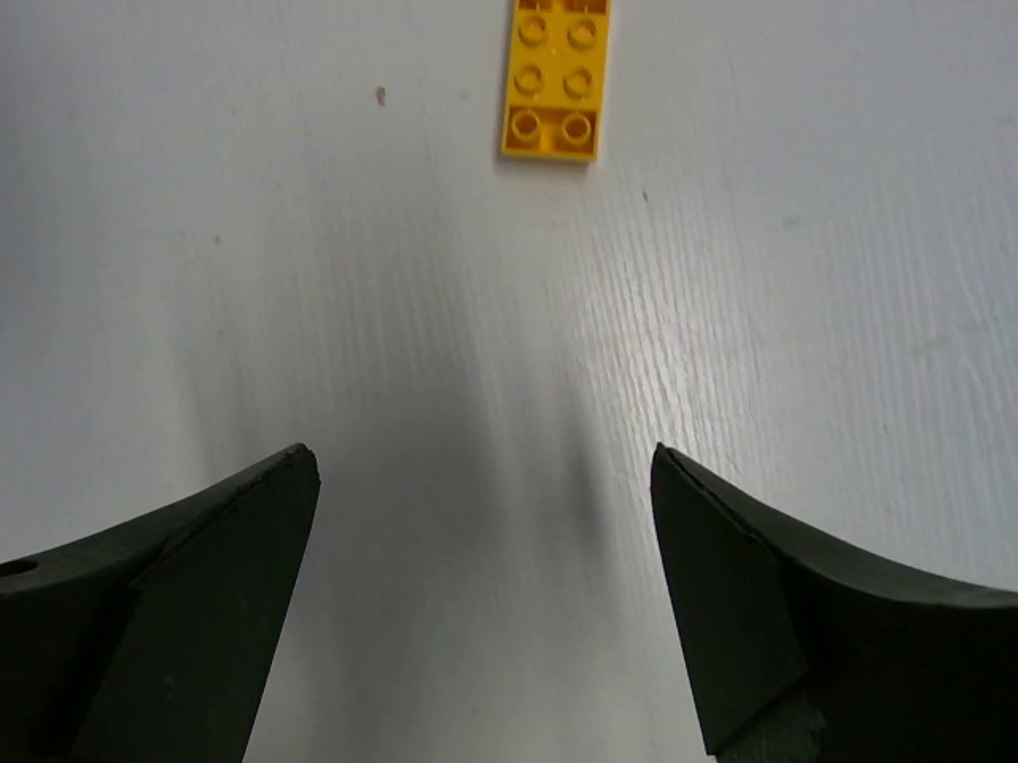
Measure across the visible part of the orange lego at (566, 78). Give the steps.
Actual size ≈ 3.1 cm
Edge pixels: (508, 74), (603, 82)
Apparent size = sqrt((603 - 508)^2 + (82 - 74)^2) = 95 px
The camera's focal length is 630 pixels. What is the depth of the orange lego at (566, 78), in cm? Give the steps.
Depth = focal length * actual size / apparent size = 630 * 3.1 / 95 = 20.6 cm
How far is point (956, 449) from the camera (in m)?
0.22
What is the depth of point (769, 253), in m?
0.22
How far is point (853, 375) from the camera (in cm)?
21.7
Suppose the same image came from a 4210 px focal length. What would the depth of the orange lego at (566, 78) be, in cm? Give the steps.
Depth = focal length * actual size / apparent size = 4210 * 3.1 / 95 = 137.4 cm
